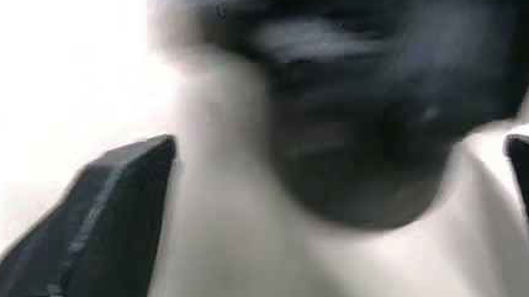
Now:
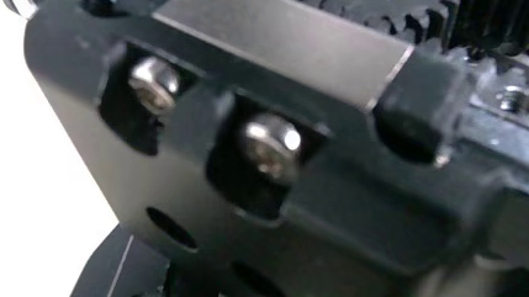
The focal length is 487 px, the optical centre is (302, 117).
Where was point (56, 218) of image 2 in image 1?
[20, 135]
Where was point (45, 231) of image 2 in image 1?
[7, 142]
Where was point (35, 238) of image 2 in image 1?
out of view
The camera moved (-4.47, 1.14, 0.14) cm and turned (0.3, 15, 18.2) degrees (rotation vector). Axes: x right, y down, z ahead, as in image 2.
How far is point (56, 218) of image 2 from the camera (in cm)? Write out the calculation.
Same point in image 1: (20, 135)
Lens distortion: small
Corrected for the turn = (20, 135) rotated by (-0.3, -15, -18.2) degrees = (-157, 271)
Disparity in x = -157 - 56 = -213 px
Pixels from centre = -157 - 302 = -459 px
Depth = (focal length · move right - pixels from centre · move ahead) / disparity = (487 · (-4.47) - (-459) · 0.14) / (-213) = (-2176.89 - (-64.26)) / (-213) = -2112.63 / (-213) = 9.9 cm
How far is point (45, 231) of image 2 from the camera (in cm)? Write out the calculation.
Same point in image 1: (7, 142)
Lens distortion: small
Corrected for the turn = (7, 142) rotated by (-0.3, -15, -18.2) degrees = (-173, 286)
Disparity in x = -173 - 45 = -218 px
Pixels from centre = -173 - 302 = -475 px
Depth = (focal length · move right - pixels from centre · move ahead) / disparity = (487 · (-4.47) - (-475) · 0.14) / (-218) = (-2176.89 - (-66.5)) / (-218) = -2110.39 / (-218) = 9.7 cm
